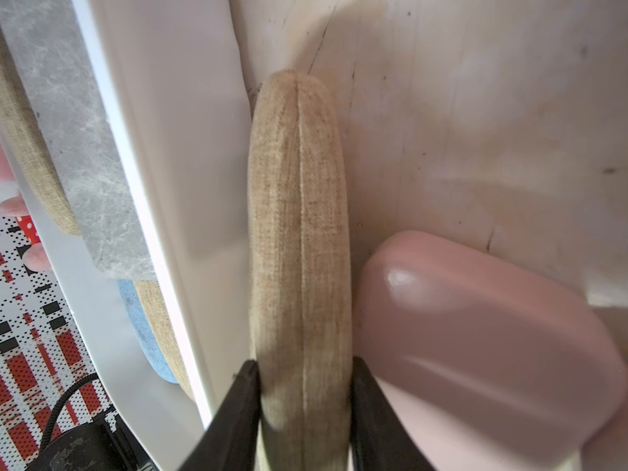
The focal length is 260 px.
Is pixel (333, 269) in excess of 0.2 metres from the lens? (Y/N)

N

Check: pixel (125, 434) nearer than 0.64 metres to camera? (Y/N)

Y

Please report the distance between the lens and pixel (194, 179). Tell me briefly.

Approximately 0.093 metres.

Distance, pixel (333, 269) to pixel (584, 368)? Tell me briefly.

Estimated: 0.066 metres.

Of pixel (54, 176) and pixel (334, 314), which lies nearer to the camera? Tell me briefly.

Pixel (334, 314), I think.

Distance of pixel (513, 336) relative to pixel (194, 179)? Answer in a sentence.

My estimate is 0.108 metres.

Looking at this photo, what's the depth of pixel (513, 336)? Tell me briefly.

Somewhere near 0.075 metres.

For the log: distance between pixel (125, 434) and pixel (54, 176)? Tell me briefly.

Looks like 0.336 metres.

